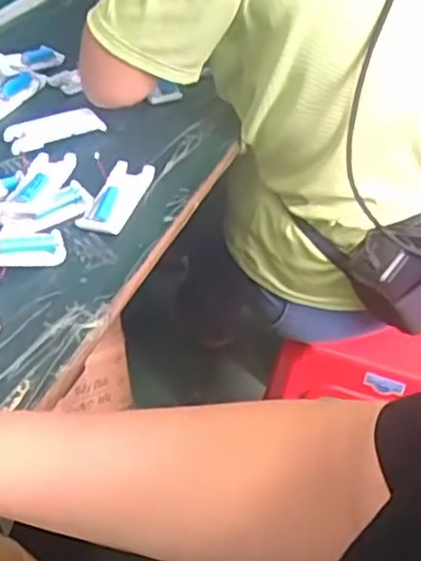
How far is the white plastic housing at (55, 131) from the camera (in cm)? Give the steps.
Edge pixels: (5, 141), (98, 116)
Physical span ≈ 10.4 cm
Span in pixels = sqrt((98 - 5)^2 + (141 - 116)^2) = 96 px
Focal length ≈ 680 px
Depth = focal length * physical span / span in pixels = 680 * 10.4 / 96 = 73.7 cm
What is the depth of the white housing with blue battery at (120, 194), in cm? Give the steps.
Edge pixels: (146, 165), (98, 232)
Physical span ≈ 7.9 cm
Span in pixels = sqrt((146 - 98)^2 + (232 - 165)^2) = 82 px
Depth = focal length * physical span / span in pixels = 680 * 7.9 / 82 = 65.5 cm
